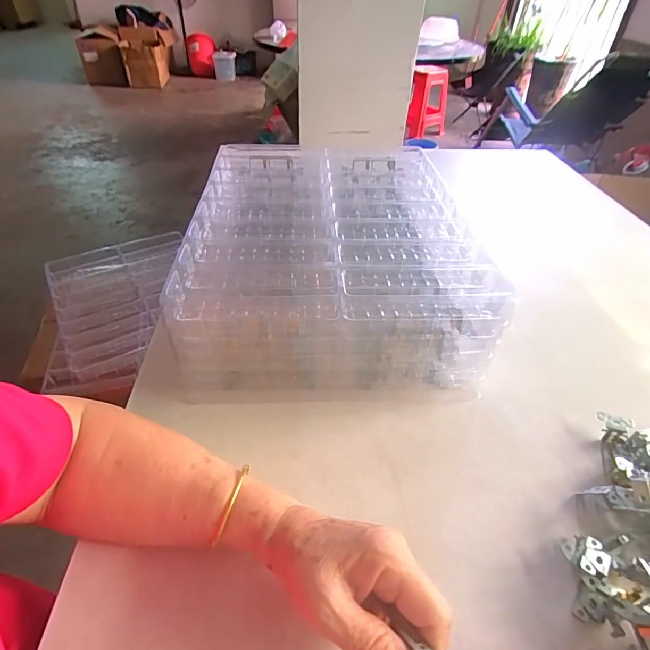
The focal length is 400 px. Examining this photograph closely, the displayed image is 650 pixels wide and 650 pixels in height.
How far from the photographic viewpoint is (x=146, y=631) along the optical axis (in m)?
0.291

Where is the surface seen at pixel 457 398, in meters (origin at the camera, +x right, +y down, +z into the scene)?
(0.155, 0.086, 0.465)

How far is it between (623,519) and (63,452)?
48.7cm

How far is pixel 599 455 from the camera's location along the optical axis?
0.417m

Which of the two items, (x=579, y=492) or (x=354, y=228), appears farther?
(x=354, y=228)

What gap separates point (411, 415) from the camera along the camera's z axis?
1.467 ft

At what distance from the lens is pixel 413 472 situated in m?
0.397

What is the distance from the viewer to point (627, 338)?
56.1 centimetres

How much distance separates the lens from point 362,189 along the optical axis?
60.9cm

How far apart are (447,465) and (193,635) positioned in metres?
0.262

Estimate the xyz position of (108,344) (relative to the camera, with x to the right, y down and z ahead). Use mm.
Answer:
(-448, 40, 825)

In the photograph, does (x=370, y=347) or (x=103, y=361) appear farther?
(x=103, y=361)

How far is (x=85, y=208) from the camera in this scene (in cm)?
244.3

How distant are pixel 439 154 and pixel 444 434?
3.203 ft

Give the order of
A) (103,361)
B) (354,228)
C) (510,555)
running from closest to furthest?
(510,555) → (354,228) → (103,361)

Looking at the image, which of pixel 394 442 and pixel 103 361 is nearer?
pixel 394 442

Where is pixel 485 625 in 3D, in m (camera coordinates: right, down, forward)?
(0.121, 0.227, 0.300)

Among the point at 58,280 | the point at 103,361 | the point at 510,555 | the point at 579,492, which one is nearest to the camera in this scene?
the point at 510,555

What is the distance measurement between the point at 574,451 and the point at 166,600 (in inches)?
16.13

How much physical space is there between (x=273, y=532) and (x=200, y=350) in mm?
200

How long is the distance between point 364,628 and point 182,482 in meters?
0.167

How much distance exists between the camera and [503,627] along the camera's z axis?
0.300 metres

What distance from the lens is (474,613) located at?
1.000ft
